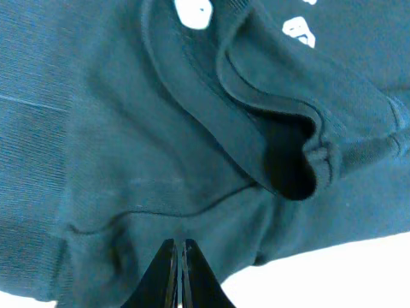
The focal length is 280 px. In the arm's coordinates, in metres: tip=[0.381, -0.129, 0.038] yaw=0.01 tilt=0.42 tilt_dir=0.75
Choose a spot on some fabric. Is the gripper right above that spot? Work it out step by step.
Fabric: at (80, 128)
Spot straight below the gripper: (158, 218)
Gap right in the image ≈ -0.031 m
Gap up in the image ≈ 0.040 m
Image right, in the arm's axes = (cos(yaw), sin(yaw)) = (cos(0.01), sin(0.01)) = (1.000, 0.010)
Image up, in the arm's axes = (-sin(yaw), cos(yaw)) = (-0.010, 1.000)
Move = gap right · image right + gap up · image up = -0.031 · (1.000, 0.010) + 0.040 · (-0.010, 1.000) = (-0.031, 0.040) m
Goal = tip + move = (0.381, -0.129) + (-0.031, 0.040) = (0.350, -0.089) m
Length of the move = √((-0.031)² + 0.040²) = 0.051 m
Lined up (within 0.02 m)? 0.051 ≥ 0.02, so no
